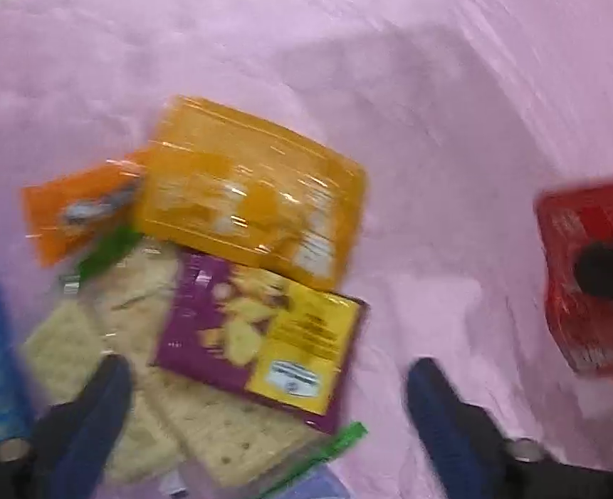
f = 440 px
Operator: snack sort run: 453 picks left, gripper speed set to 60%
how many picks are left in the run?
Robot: 453 picks
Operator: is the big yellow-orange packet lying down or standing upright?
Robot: It's lying down on the pink surface.
Operator: Let me know whether the surface at [76, 327] is farther from the camera than 10 cm.
Robot: Yes
Operator: Along the viewing direction, how far away is the purple packet @ [259, 336]? Give it in centimetres. Leave out the unit.
Robot: 14.9
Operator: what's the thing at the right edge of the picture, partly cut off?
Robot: It's a shiny red item that looks like a packet, with a dark round shape in front of it.
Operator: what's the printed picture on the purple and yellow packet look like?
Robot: pale yellow food pieces
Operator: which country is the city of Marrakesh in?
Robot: Marrakesh is in Morocco.
